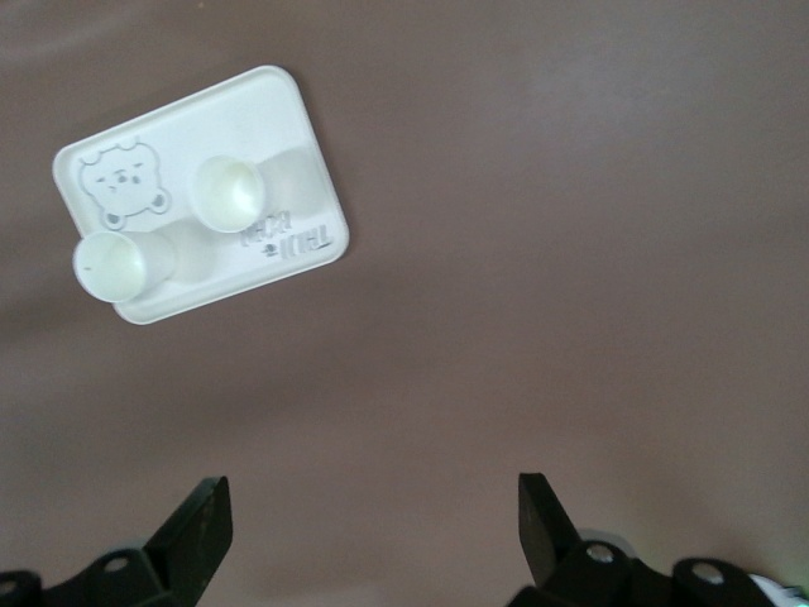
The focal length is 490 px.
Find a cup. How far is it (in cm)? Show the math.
Pixel: (116, 264)
Edges: (124, 233), (124, 301)
Apparent span = 301 - 233 = 68 px
True span ≈ 7.2 cm
Distance = focal length × true span / apparent span = 490 × 7.2 / 68 = 51.9 cm
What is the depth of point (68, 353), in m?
0.630
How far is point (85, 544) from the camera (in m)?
0.703
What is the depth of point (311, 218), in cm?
55.6
